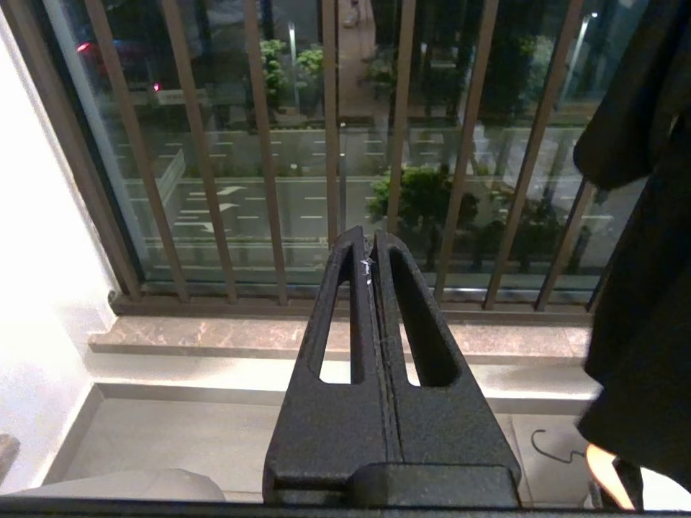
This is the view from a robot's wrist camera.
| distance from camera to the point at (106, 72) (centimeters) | 86.9 |
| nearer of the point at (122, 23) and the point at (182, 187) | point at (122, 23) |
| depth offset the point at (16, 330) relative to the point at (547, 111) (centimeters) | 14.0 |
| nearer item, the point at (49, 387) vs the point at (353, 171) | point at (353, 171) |
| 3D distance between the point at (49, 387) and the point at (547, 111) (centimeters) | 124.6 |
